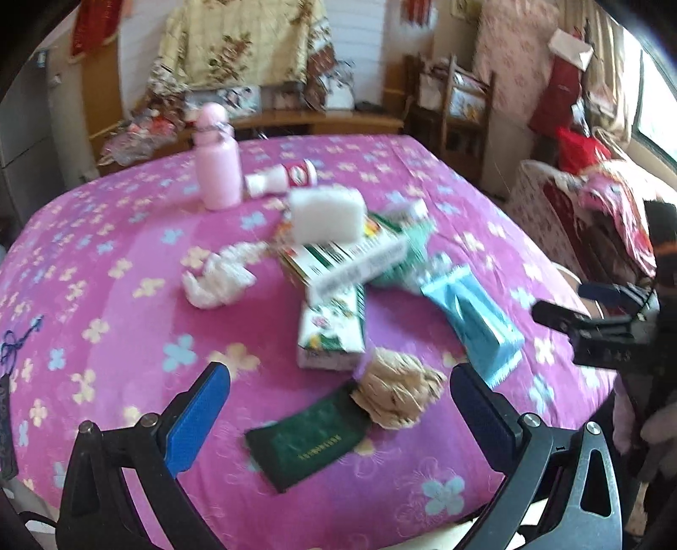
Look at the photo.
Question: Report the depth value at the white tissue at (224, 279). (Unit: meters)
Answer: 0.227 meters from the camera.

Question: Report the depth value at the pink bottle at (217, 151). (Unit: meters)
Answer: 0.300 meters from the camera.

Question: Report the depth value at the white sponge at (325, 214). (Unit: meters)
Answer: 0.192 meters from the camera.

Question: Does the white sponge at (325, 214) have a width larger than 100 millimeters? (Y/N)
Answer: N

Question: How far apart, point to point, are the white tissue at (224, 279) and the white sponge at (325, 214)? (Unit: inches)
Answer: ~4.5 inches

